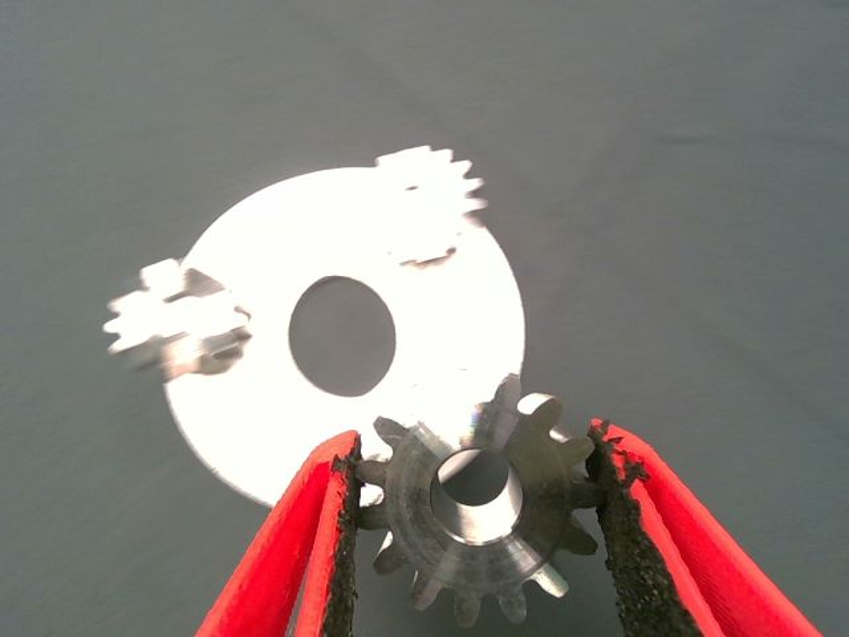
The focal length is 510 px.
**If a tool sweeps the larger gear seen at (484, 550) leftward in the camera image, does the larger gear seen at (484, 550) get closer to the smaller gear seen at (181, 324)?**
yes

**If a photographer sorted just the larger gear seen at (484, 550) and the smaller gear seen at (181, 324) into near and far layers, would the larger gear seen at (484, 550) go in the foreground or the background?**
the foreground

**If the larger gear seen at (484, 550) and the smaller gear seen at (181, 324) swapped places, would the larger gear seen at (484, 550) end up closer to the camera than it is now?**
no

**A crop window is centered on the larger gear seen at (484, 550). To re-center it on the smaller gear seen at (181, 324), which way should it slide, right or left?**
left

